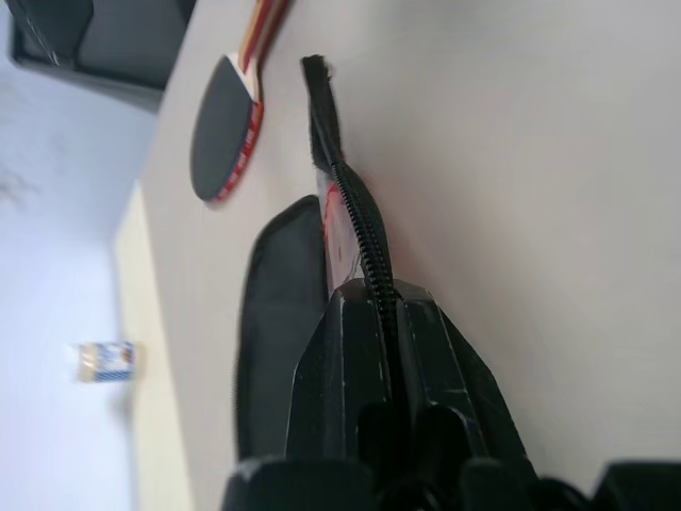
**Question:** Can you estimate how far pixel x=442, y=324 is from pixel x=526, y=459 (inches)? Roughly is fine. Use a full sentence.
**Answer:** Going straight from pixel x=526, y=459 to pixel x=442, y=324 covers 1 in.

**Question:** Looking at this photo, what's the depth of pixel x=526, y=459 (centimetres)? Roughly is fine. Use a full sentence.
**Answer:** The camera is separated from pixel x=526, y=459 by 6 cm.

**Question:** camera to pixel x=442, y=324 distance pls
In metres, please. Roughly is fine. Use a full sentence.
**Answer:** The range from the camera to pixel x=442, y=324 is 0.07 m.

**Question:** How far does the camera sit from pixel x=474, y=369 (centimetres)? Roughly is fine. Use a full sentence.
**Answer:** Pixel x=474, y=369 appears at a camera distance of 7 cm.

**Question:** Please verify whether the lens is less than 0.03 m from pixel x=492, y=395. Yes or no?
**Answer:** No.

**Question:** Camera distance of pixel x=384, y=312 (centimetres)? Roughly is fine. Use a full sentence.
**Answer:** The depth of pixel x=384, y=312 is 8 cm.

